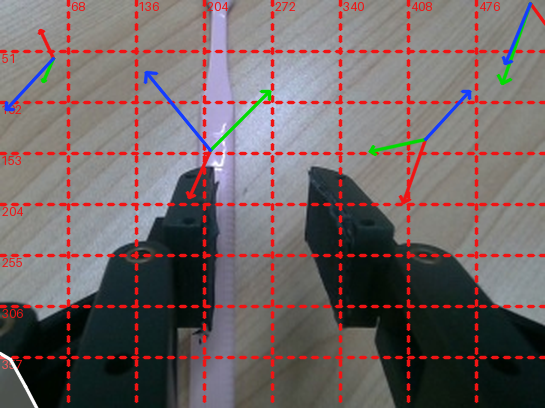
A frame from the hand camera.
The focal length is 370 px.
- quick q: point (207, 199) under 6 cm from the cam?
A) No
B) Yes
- A) No
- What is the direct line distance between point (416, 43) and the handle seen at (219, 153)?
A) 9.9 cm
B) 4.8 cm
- A) 9.9 cm
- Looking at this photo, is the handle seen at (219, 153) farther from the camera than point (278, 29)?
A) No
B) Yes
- A) No
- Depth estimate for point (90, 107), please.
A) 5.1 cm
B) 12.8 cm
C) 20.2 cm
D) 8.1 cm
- B) 12.8 cm
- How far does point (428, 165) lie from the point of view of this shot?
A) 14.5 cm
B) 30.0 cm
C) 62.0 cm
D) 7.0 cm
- A) 14.5 cm
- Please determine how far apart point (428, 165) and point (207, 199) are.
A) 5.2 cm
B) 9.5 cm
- B) 9.5 cm
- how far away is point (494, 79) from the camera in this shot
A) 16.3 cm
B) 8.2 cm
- A) 16.3 cm
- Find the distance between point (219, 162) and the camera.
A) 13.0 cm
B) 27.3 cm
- A) 13.0 cm
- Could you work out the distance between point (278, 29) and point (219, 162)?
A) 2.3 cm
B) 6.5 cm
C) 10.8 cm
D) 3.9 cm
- B) 6.5 cm
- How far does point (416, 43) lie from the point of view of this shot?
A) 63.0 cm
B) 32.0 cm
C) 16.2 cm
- C) 16.2 cm
